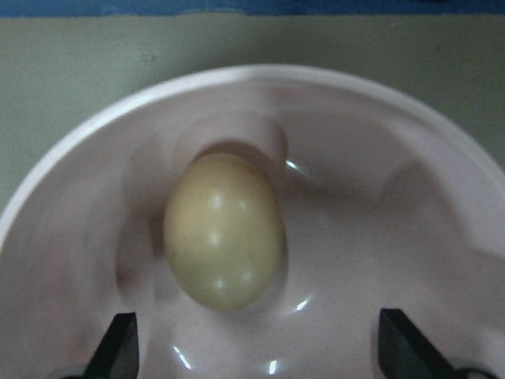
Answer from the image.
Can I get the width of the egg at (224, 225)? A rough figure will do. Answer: 42 mm
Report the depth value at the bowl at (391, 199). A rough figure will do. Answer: 140 mm
